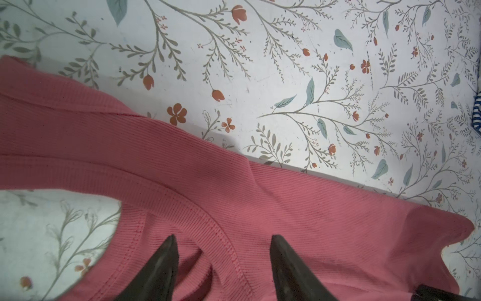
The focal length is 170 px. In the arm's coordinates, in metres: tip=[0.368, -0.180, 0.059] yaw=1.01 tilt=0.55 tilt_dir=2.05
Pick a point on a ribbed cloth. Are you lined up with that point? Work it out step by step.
Ribbed cloth: at (369, 240)
Going straight down, the gripper lands at: (209, 218)
Gap right in the picture ≈ 0.203 m
Gap up in the picture ≈ -0.054 m
Picture right, in the arm's axes = (cos(yaw), sin(yaw)) = (cos(1.01), sin(1.01)) = (0.532, 0.847)
Picture up, in the arm's axes = (-sin(yaw), cos(yaw)) = (-0.847, 0.532)
Move = gap right × picture right + gap up × picture up = 0.203 × (0.532, 0.847) + (-0.054) × (-0.847, 0.532) = (0.154, 0.143) m
Goal = tip + move = (0.368, -0.180) + (0.154, 0.143) = (0.522, -0.037) m
Length of the move = √(0.154² + 0.143²) = 0.210 m
Lined up (within 0.02 m)? 0.210 ≥ 0.02, so no
